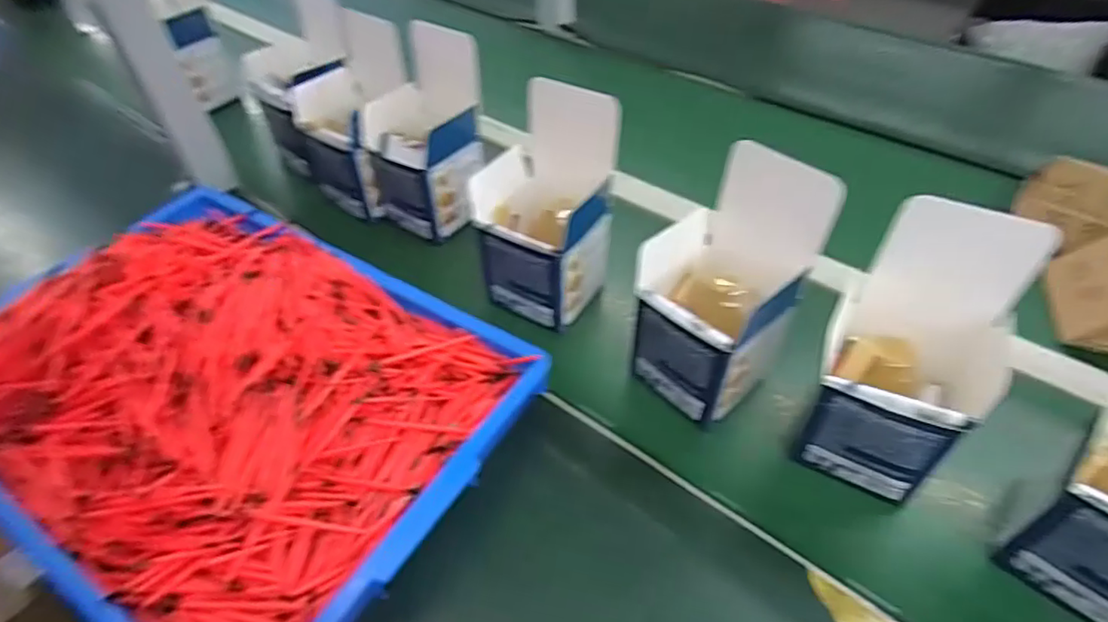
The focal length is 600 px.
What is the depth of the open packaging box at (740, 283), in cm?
42.5
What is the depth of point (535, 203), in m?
0.449
